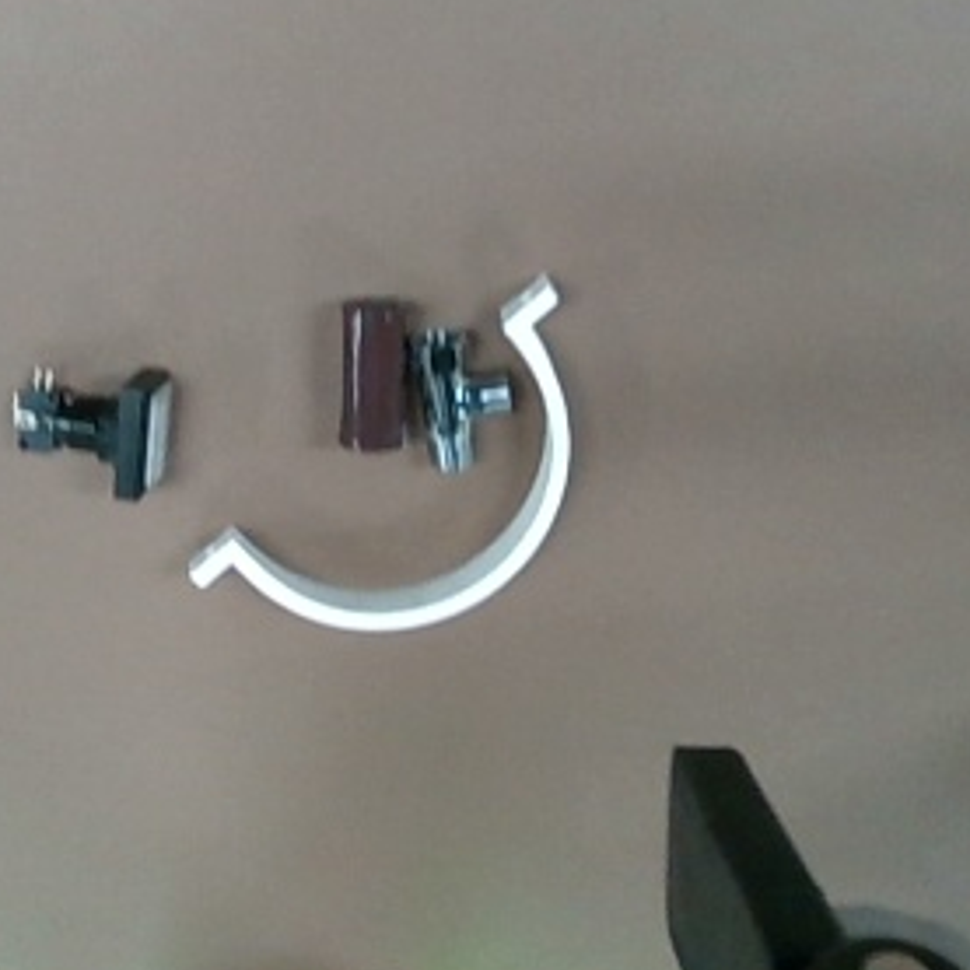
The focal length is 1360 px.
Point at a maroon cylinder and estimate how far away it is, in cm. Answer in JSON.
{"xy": [369, 320], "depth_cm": 55.9}
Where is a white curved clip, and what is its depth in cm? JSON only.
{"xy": [337, 607], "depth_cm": 59.1}
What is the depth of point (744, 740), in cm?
63.2
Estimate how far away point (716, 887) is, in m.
0.130
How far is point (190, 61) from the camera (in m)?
0.554
